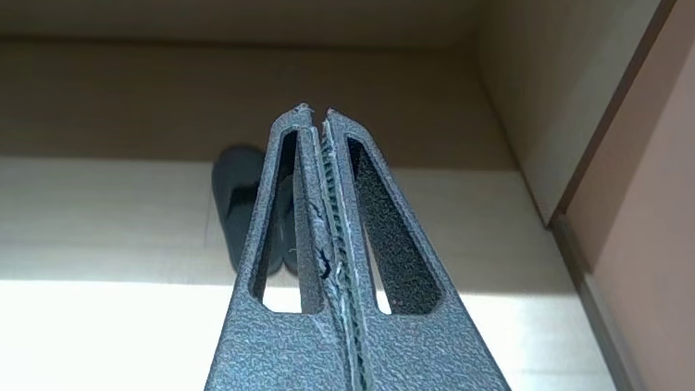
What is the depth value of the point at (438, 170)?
109.6 cm
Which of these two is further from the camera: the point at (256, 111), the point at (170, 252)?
the point at (256, 111)
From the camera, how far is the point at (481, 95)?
126.4 cm
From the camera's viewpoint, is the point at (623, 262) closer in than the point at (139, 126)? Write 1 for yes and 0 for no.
1
